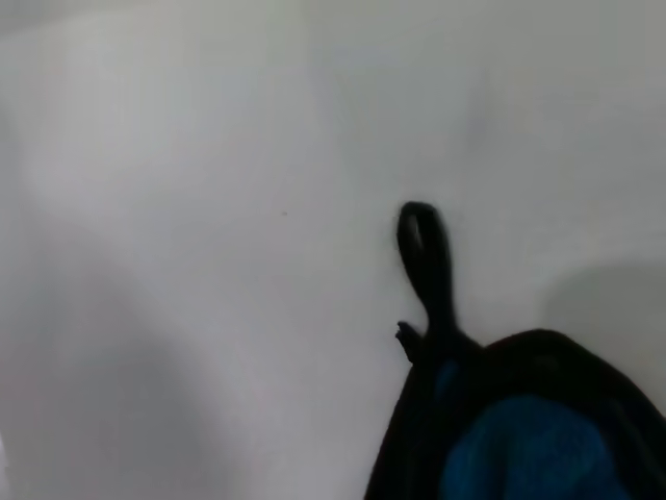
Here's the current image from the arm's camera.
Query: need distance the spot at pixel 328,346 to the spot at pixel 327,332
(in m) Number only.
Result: 0.004
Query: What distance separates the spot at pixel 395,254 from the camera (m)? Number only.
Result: 0.196
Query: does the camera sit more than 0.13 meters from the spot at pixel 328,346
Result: yep
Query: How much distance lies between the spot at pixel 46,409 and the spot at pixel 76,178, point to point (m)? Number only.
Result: 0.077
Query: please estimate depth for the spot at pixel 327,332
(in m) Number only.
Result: 0.199
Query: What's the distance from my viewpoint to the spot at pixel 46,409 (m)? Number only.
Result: 0.211
